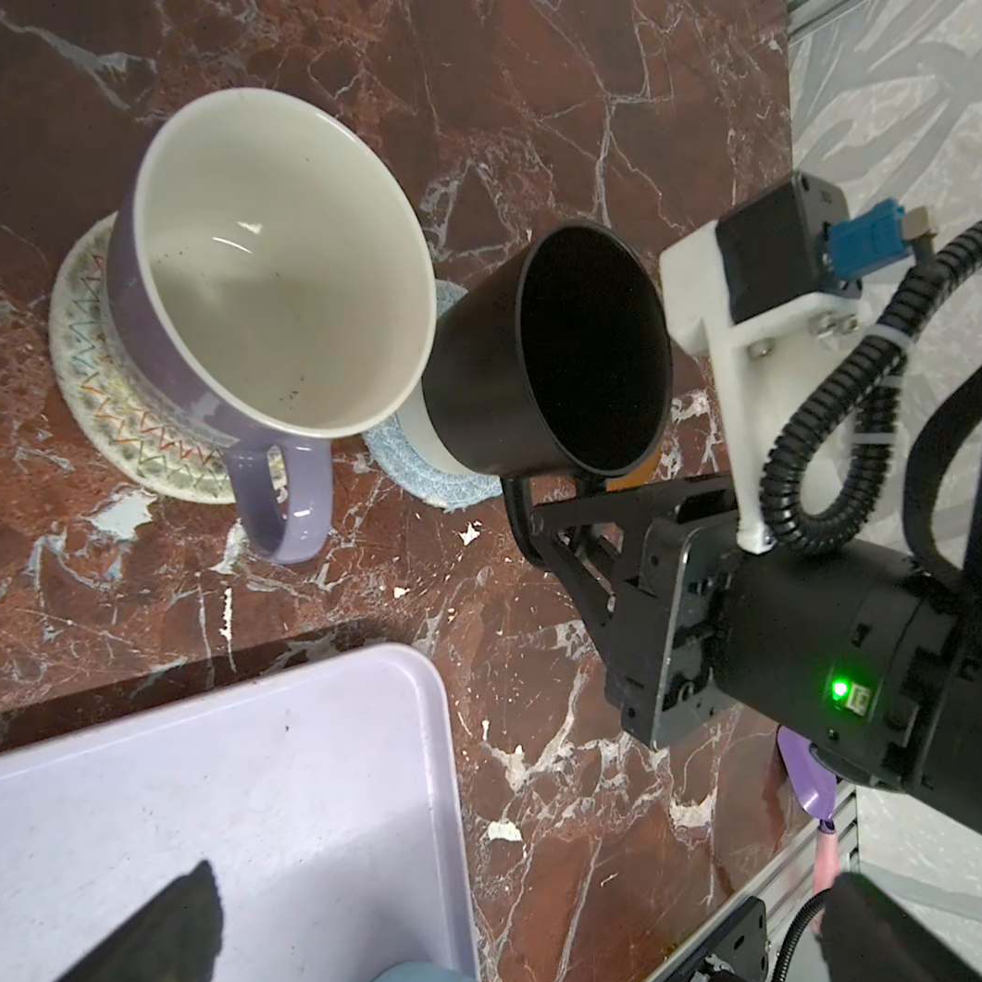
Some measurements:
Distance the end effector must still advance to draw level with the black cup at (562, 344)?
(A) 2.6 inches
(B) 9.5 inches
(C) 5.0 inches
(B)

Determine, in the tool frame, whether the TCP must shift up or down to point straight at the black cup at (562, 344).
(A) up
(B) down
(A)

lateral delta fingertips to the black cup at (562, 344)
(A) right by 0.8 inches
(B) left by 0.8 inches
(A)

